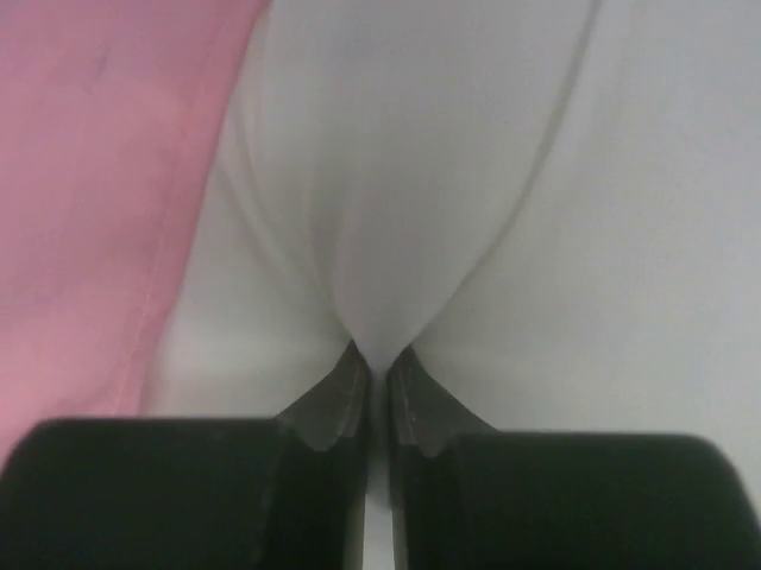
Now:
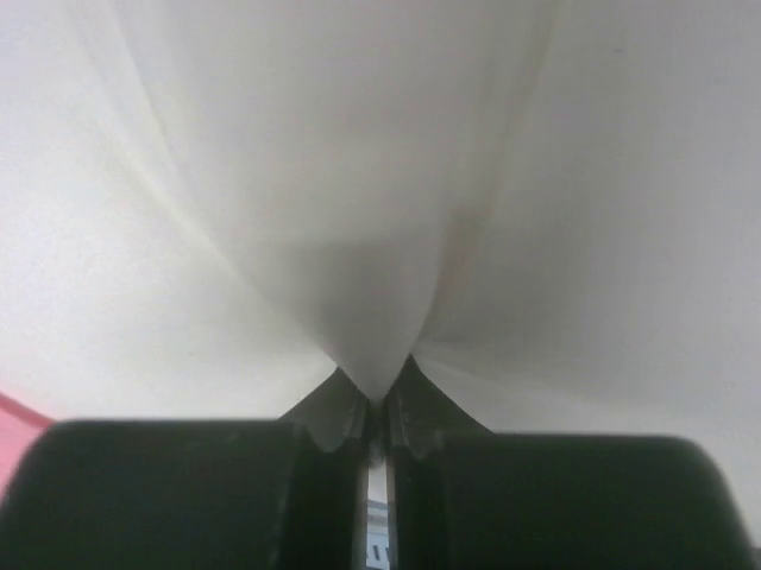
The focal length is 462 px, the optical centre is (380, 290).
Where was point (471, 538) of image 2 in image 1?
on the gripper
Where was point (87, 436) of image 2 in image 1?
on the gripper
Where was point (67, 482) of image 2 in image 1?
on the gripper
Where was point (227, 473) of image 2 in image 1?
on the gripper
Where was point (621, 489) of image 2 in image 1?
on the gripper
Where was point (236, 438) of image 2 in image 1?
on the gripper
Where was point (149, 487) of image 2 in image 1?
on the gripper
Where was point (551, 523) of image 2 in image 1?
on the gripper
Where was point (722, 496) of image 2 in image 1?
on the gripper
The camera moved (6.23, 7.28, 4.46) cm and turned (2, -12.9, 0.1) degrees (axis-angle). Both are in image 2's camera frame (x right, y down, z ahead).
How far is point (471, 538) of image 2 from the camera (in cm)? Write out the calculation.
Same point in image 1: it moves with the camera, so can't triangulate
Depth: about 3.0 cm
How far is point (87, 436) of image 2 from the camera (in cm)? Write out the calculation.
Same point in image 1: it moves with the camera, so can't triangulate
Depth: about 3.3 cm
